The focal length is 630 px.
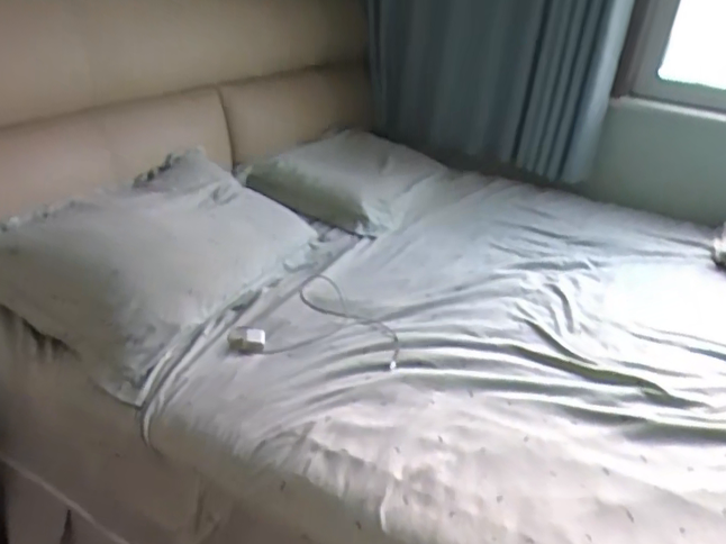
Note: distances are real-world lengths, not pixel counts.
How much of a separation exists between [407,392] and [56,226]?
3.075 feet

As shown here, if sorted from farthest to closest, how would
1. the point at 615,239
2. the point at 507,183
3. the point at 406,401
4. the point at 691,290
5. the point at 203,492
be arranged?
the point at 507,183 → the point at 615,239 → the point at 691,290 → the point at 406,401 → the point at 203,492

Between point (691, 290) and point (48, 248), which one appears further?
point (691, 290)

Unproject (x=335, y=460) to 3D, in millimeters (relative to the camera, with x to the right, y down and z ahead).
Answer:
(-46, 311, 1040)

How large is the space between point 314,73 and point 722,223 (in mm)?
1665

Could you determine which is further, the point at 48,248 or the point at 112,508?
the point at 48,248

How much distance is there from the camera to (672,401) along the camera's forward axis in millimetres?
1255

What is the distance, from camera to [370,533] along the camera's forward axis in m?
0.938

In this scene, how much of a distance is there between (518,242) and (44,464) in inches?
54.76

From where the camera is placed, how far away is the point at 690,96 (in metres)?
1.971

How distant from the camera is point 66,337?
1.363m

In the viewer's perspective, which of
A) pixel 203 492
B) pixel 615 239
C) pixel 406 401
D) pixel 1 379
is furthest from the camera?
pixel 615 239

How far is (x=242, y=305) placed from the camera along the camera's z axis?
1.547 m

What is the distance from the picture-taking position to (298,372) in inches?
50.65

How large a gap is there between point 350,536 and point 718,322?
1.112 metres

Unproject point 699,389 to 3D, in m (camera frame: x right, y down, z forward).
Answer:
(0.705, 0.246, 1.317)

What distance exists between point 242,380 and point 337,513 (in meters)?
0.401

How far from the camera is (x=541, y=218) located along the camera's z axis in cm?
219.6

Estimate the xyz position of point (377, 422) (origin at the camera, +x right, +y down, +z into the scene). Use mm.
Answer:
(26, 277, 1163)

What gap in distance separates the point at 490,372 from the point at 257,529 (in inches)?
22.38

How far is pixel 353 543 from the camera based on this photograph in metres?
0.935

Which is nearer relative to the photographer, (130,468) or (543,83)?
(130,468)

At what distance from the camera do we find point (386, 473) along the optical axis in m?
1.031
